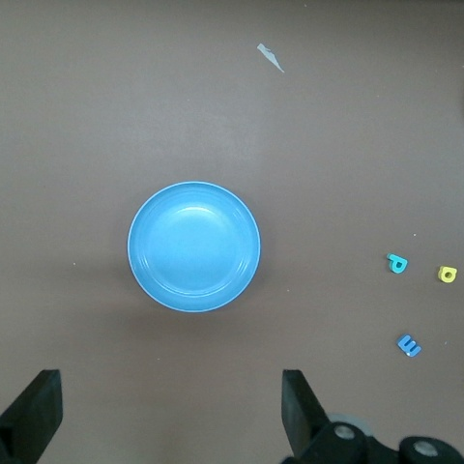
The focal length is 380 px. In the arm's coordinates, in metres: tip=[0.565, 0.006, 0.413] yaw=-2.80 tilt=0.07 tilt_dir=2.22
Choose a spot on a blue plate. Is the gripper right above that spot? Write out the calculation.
Blue plate: pixel (194, 236)
Where the gripper would land: (184, 236)
Error right in the picture ≈ 0.017 m
Error up in the picture ≈ -0.001 m
Picture right, in the arm's axes = (cos(yaw), sin(yaw)) = (cos(-2.80), sin(-2.80)) = (-0.942, -0.335)
Picture up, in the arm's axes = (-sin(yaw), cos(yaw)) = (0.335, -0.942)
Move = error right × picture right + error up × picture up = 0.017 × (-0.942, -0.335) + (-0.001) × (0.335, -0.942) = (-0.016, -0.005) m
New position = tip + move = (0.565, 0.006) + (-0.016, -0.005) = (0.549, 0.001) m
Length of the move = √((-0.016)² + (-0.005)²) = 0.017 m
Lined up (within 0.02 m)? 0.017 < 0.02, so yes
